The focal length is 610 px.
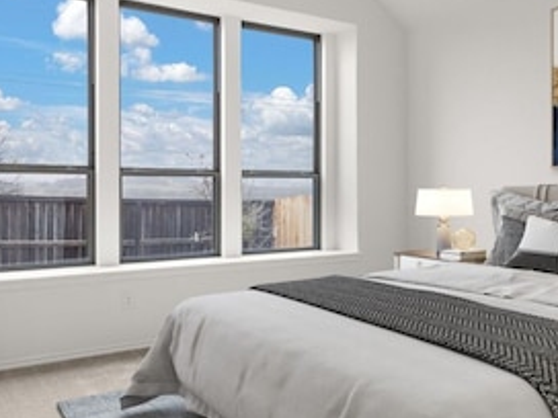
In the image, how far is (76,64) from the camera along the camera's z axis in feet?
15.0

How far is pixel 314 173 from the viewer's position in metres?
5.55

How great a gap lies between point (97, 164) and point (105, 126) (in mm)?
288

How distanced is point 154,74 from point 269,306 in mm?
2805

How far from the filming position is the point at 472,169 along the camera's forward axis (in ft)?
15.6

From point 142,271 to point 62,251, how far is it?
603 mm

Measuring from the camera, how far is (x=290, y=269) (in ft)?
16.5

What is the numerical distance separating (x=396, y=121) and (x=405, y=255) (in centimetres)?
142

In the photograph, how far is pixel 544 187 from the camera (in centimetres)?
399

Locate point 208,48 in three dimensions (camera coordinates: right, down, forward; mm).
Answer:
(-559, -1321, 5030)

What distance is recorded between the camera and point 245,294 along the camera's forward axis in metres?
2.95

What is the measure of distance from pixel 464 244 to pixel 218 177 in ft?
6.70

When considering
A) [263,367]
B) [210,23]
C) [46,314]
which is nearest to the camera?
[263,367]

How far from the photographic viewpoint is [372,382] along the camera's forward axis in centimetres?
171

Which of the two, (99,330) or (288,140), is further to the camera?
(288,140)

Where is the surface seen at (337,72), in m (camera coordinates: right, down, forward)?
(0.55, -1.25, 5.52)

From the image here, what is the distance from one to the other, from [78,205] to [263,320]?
2609 millimetres

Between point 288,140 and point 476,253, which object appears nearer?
point 476,253

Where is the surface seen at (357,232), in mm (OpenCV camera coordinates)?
(706, 202, 5284)

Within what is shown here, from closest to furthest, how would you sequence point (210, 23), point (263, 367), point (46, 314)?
1. point (263, 367)
2. point (46, 314)
3. point (210, 23)

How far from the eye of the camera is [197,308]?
9.21 ft

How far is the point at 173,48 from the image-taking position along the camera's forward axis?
4.90 m

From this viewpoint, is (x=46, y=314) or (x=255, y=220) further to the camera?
(x=255, y=220)
